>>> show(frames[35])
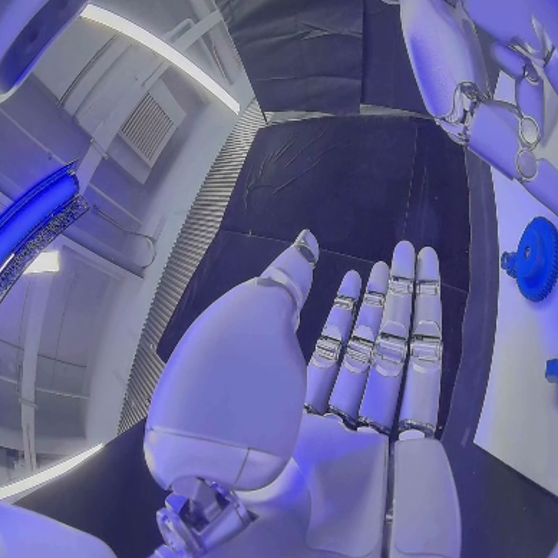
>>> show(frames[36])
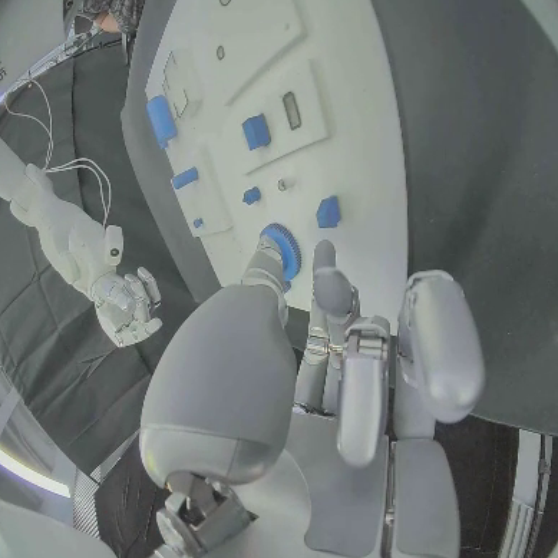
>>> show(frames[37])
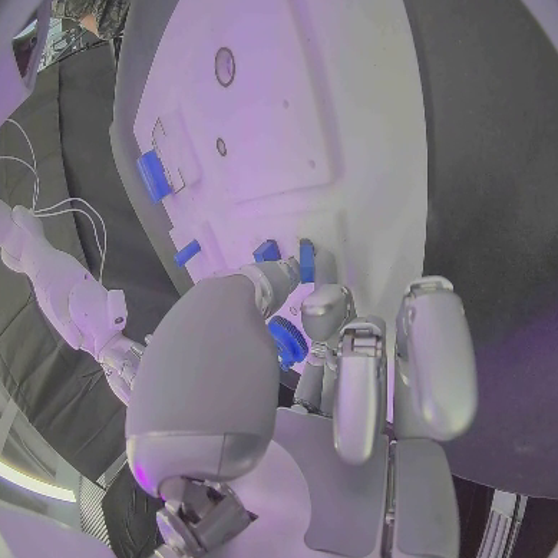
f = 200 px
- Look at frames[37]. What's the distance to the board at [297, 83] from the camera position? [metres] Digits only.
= 0.085
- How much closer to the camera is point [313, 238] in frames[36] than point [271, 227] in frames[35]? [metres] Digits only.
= 0.803
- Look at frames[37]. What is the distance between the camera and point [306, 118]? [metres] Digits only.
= 0.093
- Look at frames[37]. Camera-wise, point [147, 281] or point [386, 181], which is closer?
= point [386, 181]
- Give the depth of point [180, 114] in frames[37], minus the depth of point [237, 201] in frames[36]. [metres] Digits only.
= -0.099
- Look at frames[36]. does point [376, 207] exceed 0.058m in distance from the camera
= yes
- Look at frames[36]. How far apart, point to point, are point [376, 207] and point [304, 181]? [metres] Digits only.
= 0.069
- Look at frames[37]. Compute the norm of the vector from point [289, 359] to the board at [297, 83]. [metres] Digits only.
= 0.225
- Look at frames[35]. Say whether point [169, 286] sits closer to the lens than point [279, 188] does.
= no
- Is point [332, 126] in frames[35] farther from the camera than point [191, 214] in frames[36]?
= yes
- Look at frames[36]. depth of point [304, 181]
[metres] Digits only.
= 0.176
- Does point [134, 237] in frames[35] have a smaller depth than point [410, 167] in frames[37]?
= no
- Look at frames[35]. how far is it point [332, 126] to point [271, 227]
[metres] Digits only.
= 0.648
